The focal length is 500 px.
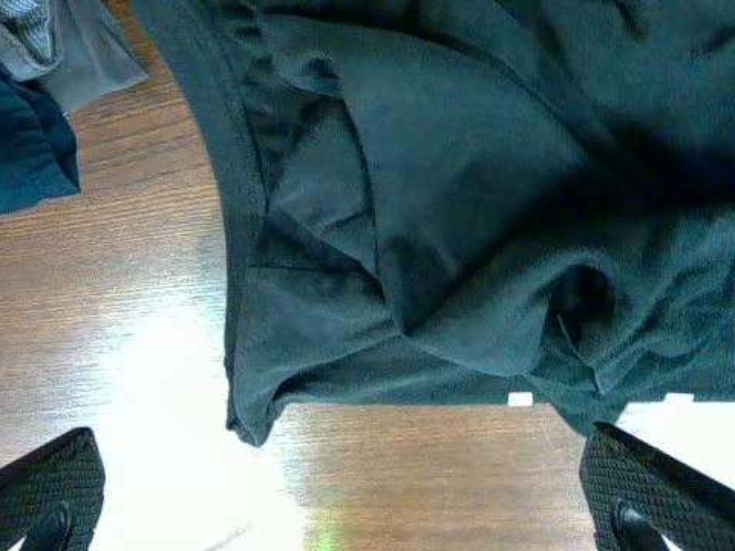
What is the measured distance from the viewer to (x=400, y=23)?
7.23 inches

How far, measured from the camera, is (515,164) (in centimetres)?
18.4

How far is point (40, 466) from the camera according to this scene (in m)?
0.075

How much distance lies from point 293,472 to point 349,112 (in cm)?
22.6

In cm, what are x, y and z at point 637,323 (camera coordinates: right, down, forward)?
(10.1, 1.8, 19.0)

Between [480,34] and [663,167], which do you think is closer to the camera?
[480,34]

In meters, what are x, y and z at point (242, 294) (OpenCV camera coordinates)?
(-0.056, 0.009, 0.221)

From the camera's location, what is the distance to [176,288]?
0.260 meters

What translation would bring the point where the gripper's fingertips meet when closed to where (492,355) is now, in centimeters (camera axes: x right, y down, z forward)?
(5.5, -0.2, 10.7)

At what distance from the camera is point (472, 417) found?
27.2cm

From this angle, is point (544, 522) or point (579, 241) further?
point (544, 522)

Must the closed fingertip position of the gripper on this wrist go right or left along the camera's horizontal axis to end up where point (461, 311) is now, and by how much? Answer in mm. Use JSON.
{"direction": "right", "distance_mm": 42}

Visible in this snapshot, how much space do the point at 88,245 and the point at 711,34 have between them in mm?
288

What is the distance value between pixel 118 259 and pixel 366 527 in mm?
226

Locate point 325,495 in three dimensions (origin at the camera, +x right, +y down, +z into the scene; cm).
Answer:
(-2.7, 14.0, 31.4)

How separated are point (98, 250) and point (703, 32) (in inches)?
11.07

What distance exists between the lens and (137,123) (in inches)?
8.79

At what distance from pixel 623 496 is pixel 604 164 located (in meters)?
0.143

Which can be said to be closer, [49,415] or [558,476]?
[558,476]

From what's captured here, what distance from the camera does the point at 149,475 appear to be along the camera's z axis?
0.329m

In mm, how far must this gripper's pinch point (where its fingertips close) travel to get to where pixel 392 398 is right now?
165

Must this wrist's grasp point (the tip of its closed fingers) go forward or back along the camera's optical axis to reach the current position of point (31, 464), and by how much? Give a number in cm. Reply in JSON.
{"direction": "back", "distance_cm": 2.1}

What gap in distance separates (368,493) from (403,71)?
249mm

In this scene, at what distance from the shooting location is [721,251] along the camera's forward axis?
19.3cm

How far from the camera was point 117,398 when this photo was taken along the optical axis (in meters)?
0.302

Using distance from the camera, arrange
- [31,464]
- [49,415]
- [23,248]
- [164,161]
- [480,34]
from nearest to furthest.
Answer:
[31,464] < [480,34] < [164,161] < [23,248] < [49,415]

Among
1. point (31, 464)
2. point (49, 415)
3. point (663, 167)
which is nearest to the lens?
point (31, 464)
